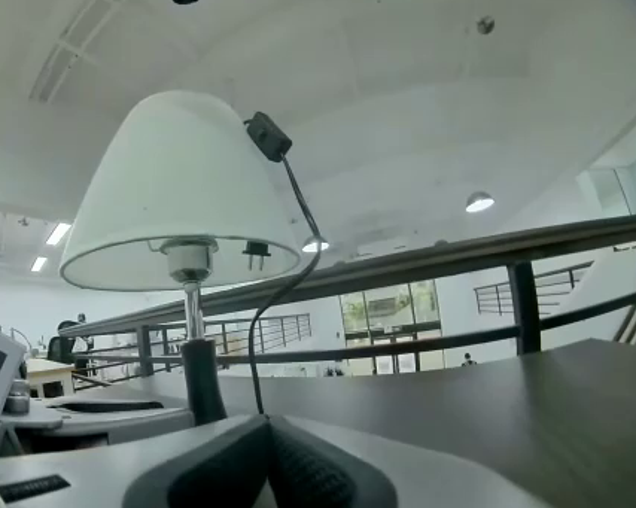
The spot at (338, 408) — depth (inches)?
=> ~11.8 in
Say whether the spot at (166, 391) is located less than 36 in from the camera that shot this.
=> yes
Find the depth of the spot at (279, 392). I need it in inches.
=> ~15.5 in
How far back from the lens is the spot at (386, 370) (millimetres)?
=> ~4632 mm
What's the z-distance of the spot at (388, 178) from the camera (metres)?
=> ~4.162 m
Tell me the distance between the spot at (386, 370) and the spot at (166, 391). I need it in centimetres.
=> ~515.3 cm
